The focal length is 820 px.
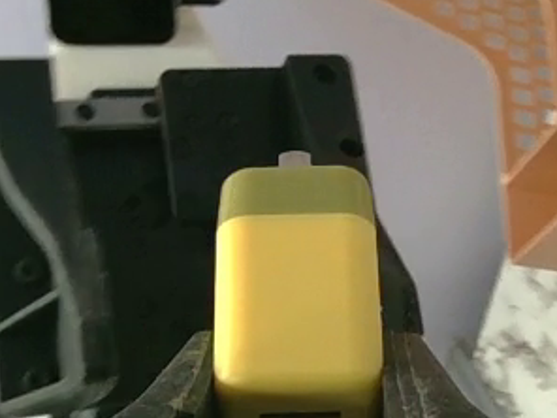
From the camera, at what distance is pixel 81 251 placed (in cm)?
19.5

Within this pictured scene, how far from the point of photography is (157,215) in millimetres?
251

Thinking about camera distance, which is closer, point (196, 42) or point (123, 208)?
point (123, 208)

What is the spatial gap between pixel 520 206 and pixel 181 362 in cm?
45.5

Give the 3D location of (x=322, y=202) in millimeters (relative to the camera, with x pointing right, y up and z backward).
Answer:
(8, 1, -138)

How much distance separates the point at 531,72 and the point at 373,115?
16.0cm

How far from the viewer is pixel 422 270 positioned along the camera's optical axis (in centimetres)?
78.4

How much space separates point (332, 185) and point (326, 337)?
0.094 ft

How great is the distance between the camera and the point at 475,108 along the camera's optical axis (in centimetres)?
73.2

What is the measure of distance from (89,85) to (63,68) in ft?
0.04

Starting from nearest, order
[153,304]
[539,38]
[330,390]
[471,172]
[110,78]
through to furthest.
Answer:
[330,390], [153,304], [110,78], [539,38], [471,172]

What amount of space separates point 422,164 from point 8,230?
0.56 m

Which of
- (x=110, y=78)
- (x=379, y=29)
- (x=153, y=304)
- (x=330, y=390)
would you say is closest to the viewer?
(x=330, y=390)

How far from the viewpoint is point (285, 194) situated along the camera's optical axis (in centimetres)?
14.0

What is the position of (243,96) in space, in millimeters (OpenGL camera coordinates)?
(-10, 35, -263)

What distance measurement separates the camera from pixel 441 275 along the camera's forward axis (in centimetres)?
78.4

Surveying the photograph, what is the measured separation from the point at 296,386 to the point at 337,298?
0.051 ft

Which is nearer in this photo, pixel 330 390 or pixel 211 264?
pixel 330 390

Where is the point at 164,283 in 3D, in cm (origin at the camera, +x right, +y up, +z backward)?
(-3.2, -2.2, -24.1)

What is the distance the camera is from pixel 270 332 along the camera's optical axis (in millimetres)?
126

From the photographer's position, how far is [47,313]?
21.8 cm

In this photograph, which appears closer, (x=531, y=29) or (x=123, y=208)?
(x=123, y=208)

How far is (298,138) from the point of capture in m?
0.25
